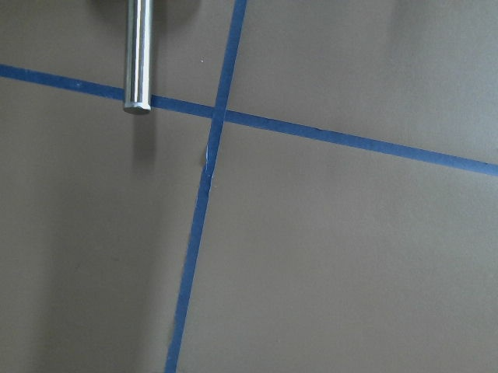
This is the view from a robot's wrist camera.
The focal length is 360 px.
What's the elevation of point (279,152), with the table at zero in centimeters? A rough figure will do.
0

